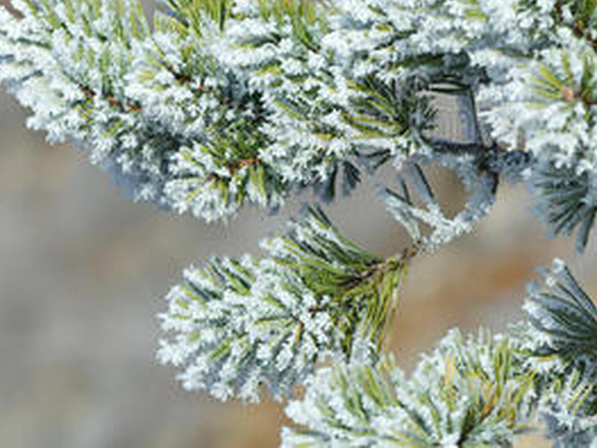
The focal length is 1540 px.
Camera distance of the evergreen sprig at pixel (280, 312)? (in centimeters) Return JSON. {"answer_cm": 57.7}
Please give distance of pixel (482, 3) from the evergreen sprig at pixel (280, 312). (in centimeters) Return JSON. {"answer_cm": 14.6}
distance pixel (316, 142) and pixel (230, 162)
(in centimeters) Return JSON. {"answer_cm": 3.5}
